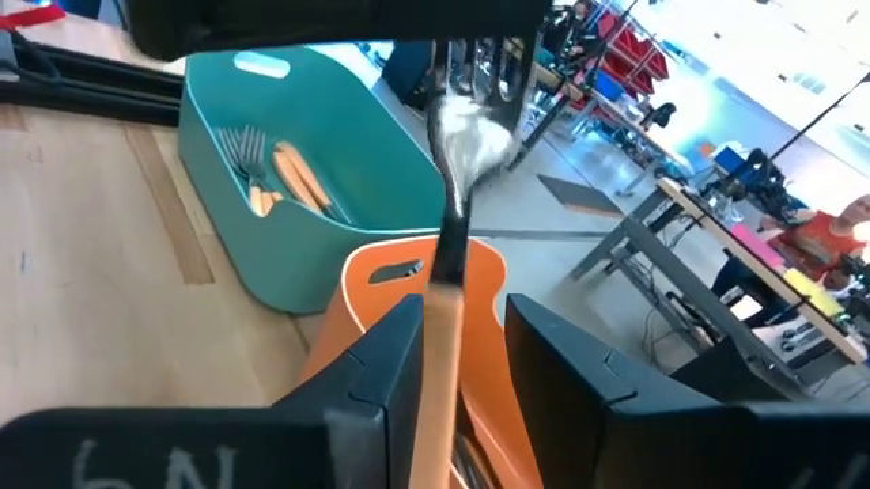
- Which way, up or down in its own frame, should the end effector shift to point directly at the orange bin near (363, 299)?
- down
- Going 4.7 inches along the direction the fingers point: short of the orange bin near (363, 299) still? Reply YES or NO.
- YES
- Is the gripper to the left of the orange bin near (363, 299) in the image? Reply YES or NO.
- NO
